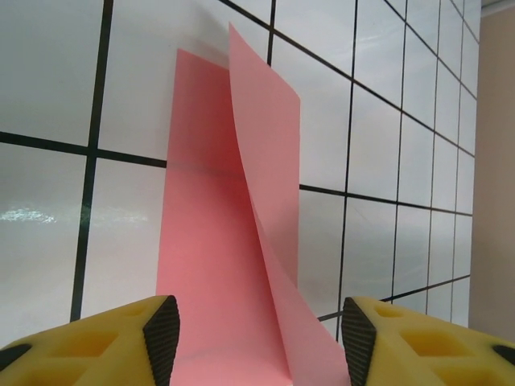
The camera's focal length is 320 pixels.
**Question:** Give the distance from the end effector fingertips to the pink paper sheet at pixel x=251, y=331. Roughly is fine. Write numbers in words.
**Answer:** Twelve centimetres

